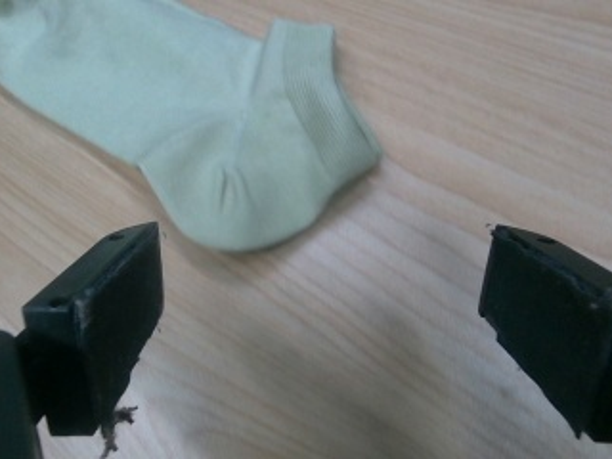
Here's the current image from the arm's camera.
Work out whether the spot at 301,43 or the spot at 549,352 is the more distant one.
the spot at 301,43
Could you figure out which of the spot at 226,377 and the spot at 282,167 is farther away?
the spot at 282,167
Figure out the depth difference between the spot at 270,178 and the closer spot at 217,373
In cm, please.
2.3 centimeters
